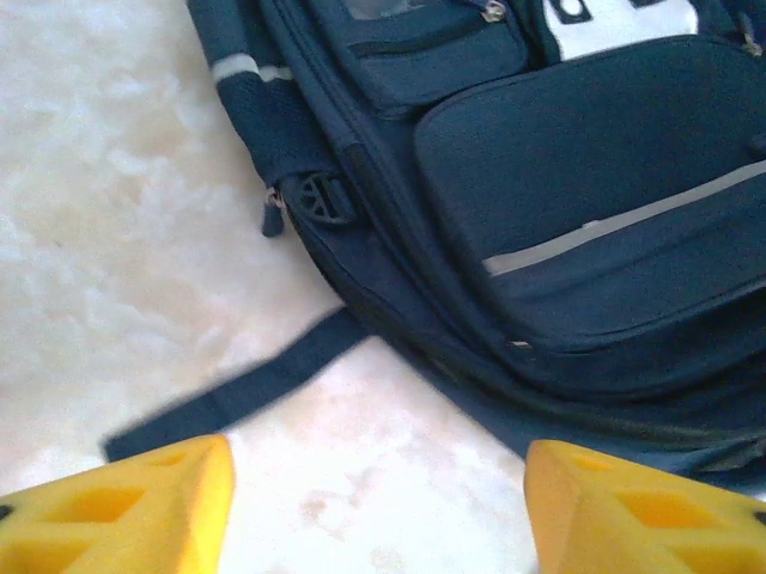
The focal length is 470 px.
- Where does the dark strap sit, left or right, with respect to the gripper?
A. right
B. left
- B. left
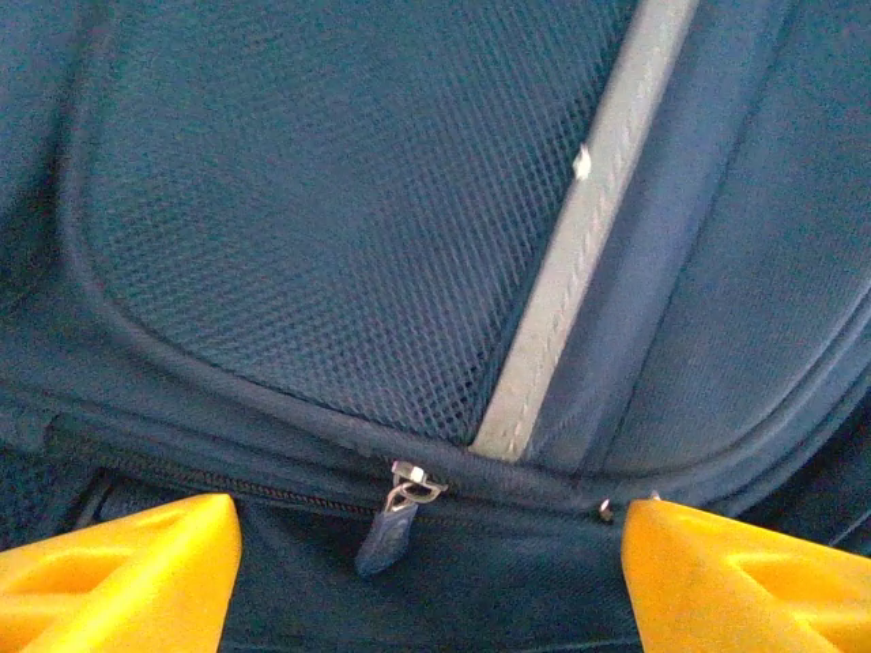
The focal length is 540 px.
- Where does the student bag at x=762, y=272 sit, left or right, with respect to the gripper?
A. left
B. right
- B. right
